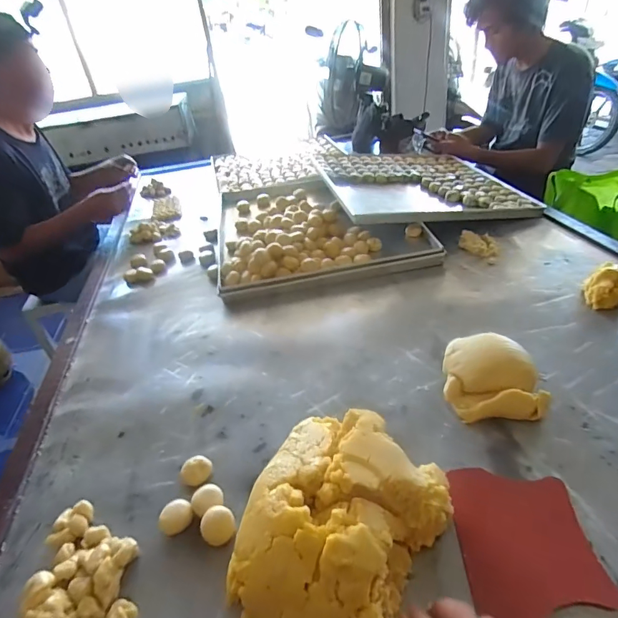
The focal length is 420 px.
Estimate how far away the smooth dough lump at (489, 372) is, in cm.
62.8
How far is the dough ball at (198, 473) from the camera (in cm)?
57.2
